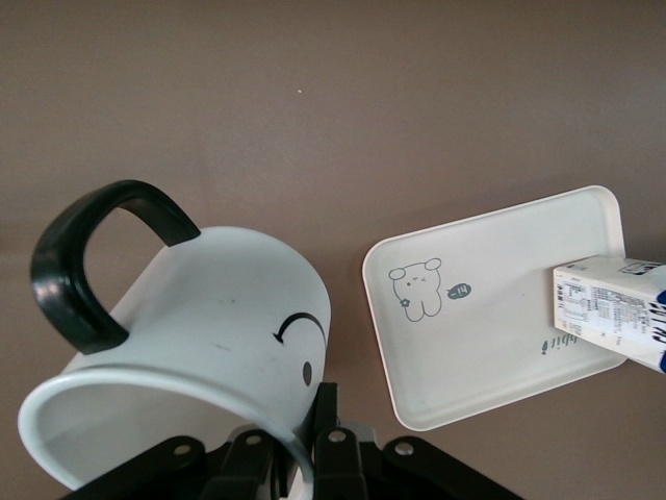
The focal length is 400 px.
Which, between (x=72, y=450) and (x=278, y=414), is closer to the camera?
(x=278, y=414)

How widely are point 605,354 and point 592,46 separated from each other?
0.353m

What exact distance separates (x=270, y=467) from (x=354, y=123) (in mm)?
358

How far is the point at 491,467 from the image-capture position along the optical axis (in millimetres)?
474

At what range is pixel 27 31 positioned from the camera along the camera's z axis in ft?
1.161

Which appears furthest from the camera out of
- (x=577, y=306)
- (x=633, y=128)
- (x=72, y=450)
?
(x=633, y=128)

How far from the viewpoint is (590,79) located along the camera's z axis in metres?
0.442

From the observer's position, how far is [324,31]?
393 mm

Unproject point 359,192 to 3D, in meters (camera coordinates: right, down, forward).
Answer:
(0.024, -0.064, 0.415)

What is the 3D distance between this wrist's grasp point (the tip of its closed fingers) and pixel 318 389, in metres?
0.016

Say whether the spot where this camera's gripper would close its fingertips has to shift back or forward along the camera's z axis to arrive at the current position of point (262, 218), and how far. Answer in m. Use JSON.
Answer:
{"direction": "forward", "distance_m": 0.239}

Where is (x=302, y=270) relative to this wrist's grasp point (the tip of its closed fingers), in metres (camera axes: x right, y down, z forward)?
(-0.004, -0.056, 0.003)

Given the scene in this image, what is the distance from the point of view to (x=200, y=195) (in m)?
0.391

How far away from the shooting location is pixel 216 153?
0.390 m

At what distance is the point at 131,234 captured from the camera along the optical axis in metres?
0.385

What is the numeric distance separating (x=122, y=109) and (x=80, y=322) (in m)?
0.336

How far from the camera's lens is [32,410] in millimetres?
119

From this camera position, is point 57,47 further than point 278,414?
Yes

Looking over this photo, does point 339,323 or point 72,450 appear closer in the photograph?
point 72,450

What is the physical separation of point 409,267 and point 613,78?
1.025 ft

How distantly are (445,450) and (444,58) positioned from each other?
43.0 cm

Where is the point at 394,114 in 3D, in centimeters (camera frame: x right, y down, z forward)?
(6.0, -14.4, 41.2)

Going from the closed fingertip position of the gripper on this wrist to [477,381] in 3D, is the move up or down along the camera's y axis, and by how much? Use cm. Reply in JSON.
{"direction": "down", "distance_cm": 8.3}

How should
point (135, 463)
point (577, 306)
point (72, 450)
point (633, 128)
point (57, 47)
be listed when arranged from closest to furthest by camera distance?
point (135, 463)
point (72, 450)
point (57, 47)
point (577, 306)
point (633, 128)

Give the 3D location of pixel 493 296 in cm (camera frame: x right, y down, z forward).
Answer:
(17.6, 4.7, 45.0)

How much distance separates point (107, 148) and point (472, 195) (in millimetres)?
368

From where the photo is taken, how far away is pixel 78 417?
0.143 metres
